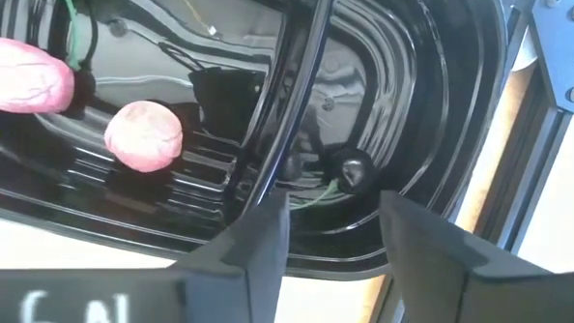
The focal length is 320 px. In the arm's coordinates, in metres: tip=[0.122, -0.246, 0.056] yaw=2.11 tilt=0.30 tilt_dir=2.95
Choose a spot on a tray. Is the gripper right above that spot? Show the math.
Tray: pixel (453, 98)
Spot straight below the gripper: (302, 174)
Offset right in the image ≈ 0.072 m
Offset up in the image ≈ 0.041 m
Image right, in the arm's axes = (cos(yaw), sin(yaw)) = (cos(2.11), sin(2.11)) = (-0.513, 0.858)
Image up, in the arm's axes = (-sin(yaw), cos(yaw)) = (-0.858, -0.513)
Move = offset right · image right + offset up · image up = 0.072 · (-0.513, 0.858) + 0.041 · (-0.858, -0.513) = (-0.072, 0.041) m
Target = tip + move = (0.122, -0.246) + (-0.072, 0.041) = (0.050, -0.205) m
Distance to move = √((-0.072)² + 0.041²) = 0.083 m
Lined up (within 0.02 m)? 0.083 ≥ 0.02, so no
